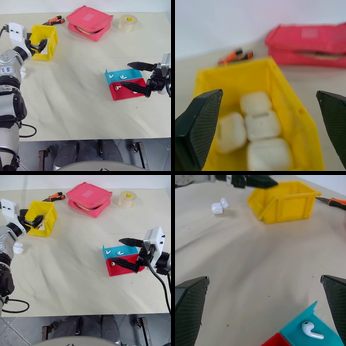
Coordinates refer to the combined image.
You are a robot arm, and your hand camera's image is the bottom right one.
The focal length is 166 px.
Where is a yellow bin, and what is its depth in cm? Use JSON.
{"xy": [283, 206], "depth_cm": 45.1}
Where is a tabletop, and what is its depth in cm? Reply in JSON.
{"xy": [231, 264], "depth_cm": 33.5}
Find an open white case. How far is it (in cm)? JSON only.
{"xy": [219, 206], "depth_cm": 49.3}
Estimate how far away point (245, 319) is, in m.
0.244
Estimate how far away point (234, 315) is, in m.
0.249
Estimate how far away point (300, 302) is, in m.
0.267
